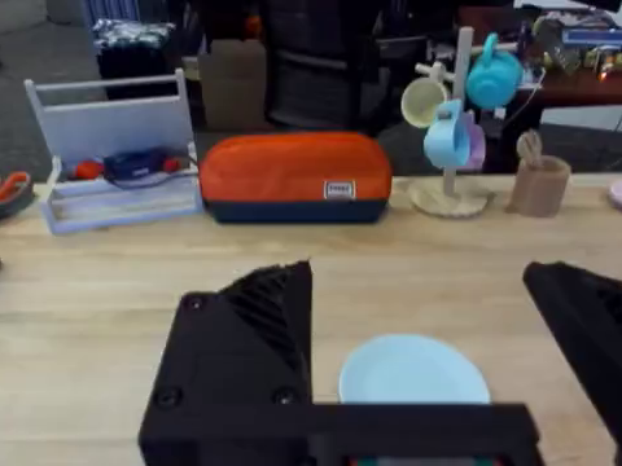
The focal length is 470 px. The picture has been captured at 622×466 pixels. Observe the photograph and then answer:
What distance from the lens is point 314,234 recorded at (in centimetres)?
55.9

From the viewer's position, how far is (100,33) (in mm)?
2993

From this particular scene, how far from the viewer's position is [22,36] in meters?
5.602

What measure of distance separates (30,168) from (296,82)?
1.695 metres

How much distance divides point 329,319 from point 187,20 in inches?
131.84

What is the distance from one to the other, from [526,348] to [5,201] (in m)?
0.623

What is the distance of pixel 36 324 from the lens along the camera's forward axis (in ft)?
1.442

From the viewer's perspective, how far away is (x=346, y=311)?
1.476ft

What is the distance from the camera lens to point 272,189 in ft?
1.825

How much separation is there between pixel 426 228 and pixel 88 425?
0.404 metres

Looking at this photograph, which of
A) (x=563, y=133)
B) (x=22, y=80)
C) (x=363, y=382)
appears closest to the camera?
(x=363, y=382)

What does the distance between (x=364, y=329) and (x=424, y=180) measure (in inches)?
11.65

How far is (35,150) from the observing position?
2.883 metres

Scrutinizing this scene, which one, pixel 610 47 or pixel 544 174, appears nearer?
pixel 544 174

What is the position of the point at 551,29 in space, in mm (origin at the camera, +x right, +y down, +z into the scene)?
(972, -824, 1911)

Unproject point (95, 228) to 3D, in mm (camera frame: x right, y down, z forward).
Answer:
(-264, -5, 579)

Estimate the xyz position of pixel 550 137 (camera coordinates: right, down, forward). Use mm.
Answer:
(1436, -571, 2835)

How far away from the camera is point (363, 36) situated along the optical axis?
5.699 feet

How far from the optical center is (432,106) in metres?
0.558

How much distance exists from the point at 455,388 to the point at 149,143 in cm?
50.4

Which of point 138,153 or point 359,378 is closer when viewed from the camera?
point 359,378

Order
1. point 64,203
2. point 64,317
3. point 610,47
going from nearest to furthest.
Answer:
1. point 64,317
2. point 64,203
3. point 610,47

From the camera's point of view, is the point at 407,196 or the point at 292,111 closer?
the point at 407,196
